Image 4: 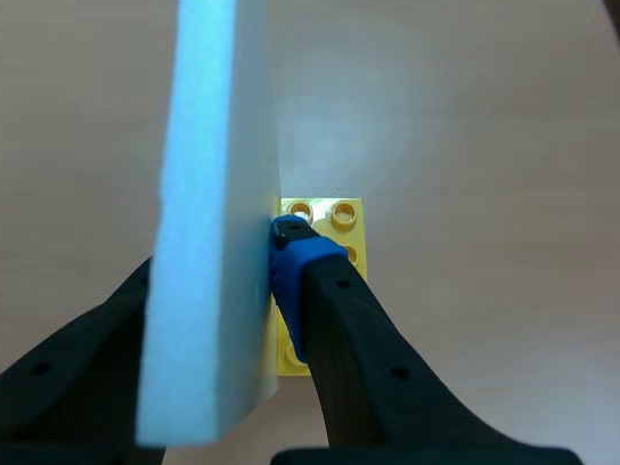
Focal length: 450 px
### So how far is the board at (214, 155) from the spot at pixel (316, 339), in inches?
approximately 1.9 inches

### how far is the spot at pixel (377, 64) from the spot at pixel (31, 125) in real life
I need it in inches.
approximately 6.5 inches

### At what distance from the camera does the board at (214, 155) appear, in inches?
approximately 2.6 inches

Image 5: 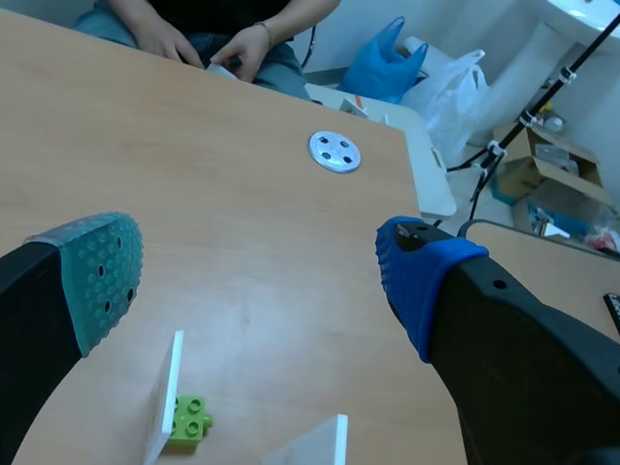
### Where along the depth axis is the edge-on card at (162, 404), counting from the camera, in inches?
approximately 10.3 inches

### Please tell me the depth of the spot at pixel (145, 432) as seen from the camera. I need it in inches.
approximately 12.9 inches

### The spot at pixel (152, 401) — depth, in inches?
approximately 13.4 inches

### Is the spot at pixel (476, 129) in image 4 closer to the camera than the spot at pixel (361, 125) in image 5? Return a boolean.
true

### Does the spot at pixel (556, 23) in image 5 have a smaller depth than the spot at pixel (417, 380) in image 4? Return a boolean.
false

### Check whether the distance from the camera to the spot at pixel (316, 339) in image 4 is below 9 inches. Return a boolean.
true

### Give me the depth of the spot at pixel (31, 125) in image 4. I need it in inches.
approximately 7.7 inches

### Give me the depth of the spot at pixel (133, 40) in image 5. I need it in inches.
approximately 30.1 inches

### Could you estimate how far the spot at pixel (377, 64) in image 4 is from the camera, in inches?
approximately 8.6 inches

